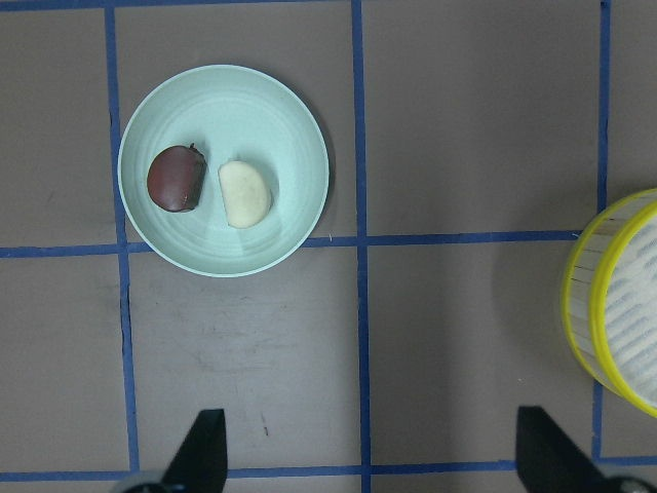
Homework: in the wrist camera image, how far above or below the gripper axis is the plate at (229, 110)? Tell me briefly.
Roughly 16.0cm up.

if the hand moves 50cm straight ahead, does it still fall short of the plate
No.

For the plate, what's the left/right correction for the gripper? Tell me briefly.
11.3cm to the left, roughly.

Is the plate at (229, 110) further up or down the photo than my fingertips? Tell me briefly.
In the photo, the plate at (229, 110) appears further up.

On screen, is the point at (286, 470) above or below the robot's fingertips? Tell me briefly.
In the photo, the point at (286, 470) is below the robot's fingertips.

